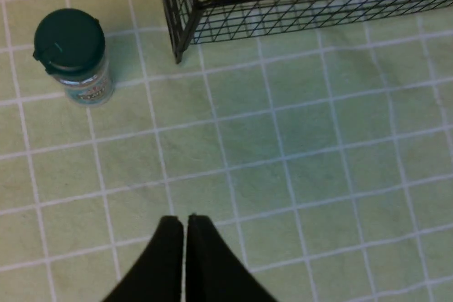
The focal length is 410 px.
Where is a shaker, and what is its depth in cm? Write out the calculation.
Pixel: (78, 59)
Edge pixels: (40, 63), (106, 51)
Size in pixels = sqrt((106 - 40)^2 + (63 - 51)^2) = 67 px
Physical size ≈ 3.4 cm
Distance = focal length * physical size / size in pixels = 410 * 3.4 / 67 = 20.8 cm
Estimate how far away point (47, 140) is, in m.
0.305
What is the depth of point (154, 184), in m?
0.309
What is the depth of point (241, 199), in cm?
31.4
